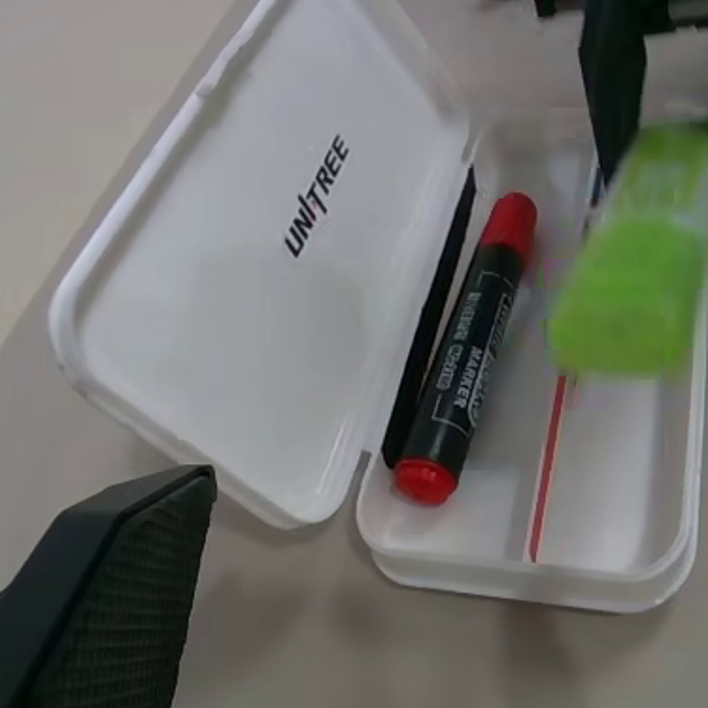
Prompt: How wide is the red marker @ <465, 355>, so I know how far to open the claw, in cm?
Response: I'd estimate 1.8 cm.

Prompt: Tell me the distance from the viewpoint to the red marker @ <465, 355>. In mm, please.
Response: That's 240 mm.

